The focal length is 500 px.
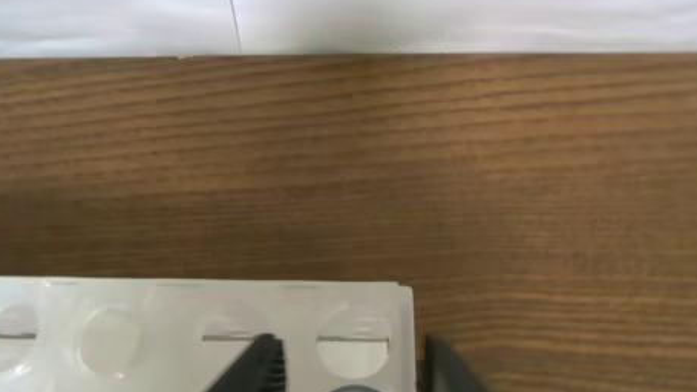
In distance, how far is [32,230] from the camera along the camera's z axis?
0.232m

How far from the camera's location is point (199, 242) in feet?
0.758

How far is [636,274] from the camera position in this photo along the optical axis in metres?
0.230

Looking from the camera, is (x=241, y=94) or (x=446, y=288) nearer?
(x=446, y=288)

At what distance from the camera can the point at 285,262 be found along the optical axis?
22.8 centimetres

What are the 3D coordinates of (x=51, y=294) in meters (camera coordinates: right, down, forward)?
(-0.075, 0.025, 0.126)

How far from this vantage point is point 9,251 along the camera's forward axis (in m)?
0.227

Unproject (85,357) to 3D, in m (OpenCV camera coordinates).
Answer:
(-0.064, 0.039, 0.120)

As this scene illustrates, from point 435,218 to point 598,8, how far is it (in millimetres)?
139

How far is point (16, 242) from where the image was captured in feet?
0.752

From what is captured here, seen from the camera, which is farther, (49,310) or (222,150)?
(222,150)

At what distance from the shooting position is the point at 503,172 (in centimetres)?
25.0

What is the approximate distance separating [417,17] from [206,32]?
0.110 meters

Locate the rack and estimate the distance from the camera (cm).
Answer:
(92, 375), 11.9 cm

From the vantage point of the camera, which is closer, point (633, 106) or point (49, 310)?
point (49, 310)

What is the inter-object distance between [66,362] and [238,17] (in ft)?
0.620

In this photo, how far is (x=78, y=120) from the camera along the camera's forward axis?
25.7 centimetres
